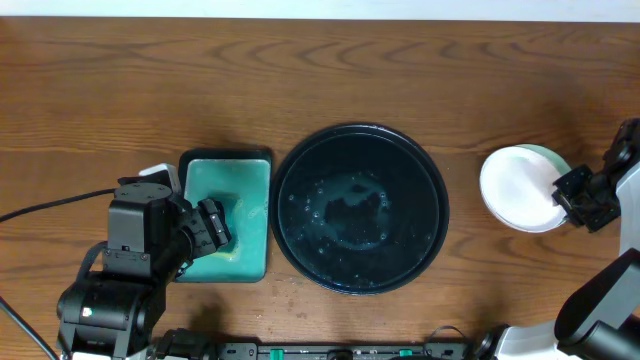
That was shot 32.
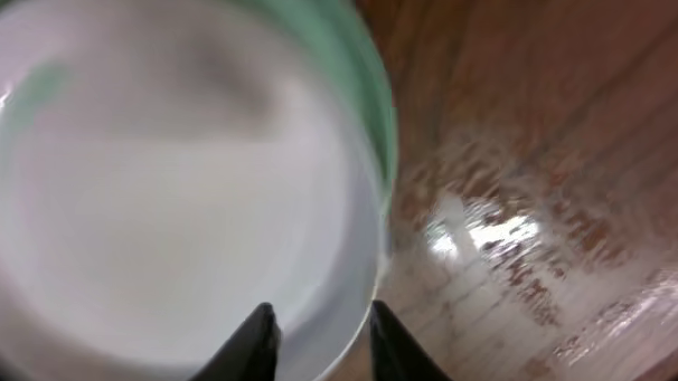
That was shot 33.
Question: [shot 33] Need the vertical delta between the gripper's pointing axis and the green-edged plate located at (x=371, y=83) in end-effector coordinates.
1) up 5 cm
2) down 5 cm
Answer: 1)

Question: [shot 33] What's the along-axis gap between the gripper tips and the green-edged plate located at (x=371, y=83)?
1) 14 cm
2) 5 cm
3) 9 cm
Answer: 3)

